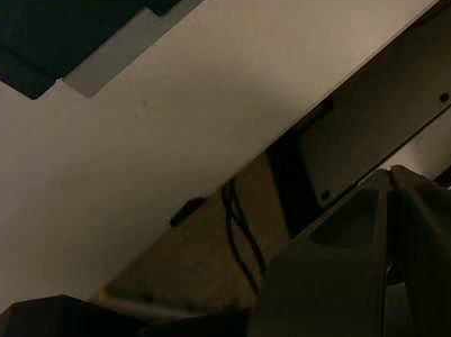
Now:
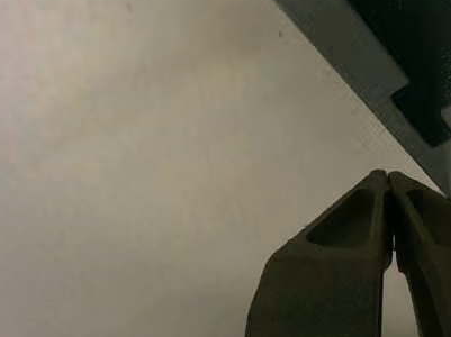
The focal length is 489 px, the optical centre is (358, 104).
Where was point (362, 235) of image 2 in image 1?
on the gripper
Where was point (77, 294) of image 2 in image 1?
out of view
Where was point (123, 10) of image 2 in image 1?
out of view
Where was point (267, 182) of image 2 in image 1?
out of view
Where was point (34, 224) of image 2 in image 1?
out of view
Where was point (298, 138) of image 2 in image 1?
out of view
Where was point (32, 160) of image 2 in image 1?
out of view
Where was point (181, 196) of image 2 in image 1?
out of view
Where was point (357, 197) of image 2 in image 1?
on the gripper
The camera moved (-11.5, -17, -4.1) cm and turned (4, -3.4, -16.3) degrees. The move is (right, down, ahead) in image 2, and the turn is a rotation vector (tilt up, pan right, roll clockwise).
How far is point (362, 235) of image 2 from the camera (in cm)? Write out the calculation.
In image 1: it moves with the camera, so can't triangulate
Depth by eye ~ 9.4 cm
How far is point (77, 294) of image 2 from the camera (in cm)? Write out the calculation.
In image 1: out of view, so can't triangulate
Depth by eye ~ 24.7 cm
